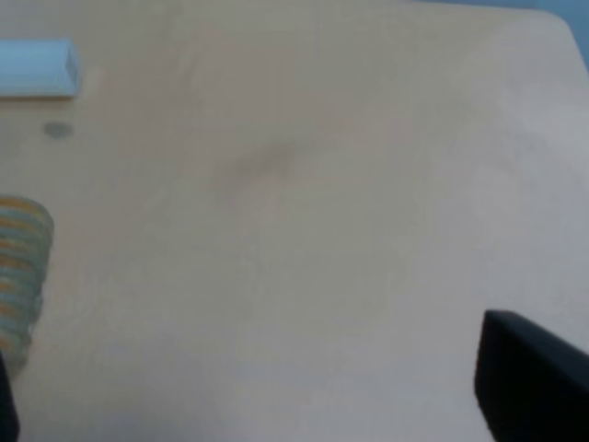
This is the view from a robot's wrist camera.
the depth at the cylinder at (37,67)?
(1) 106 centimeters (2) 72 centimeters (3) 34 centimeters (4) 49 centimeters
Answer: (3)
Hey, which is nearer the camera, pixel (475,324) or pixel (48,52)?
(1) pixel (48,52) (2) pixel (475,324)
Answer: (2)
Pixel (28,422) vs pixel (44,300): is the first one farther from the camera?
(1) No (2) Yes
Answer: (1)
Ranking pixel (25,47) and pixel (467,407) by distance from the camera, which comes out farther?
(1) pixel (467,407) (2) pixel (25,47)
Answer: (2)
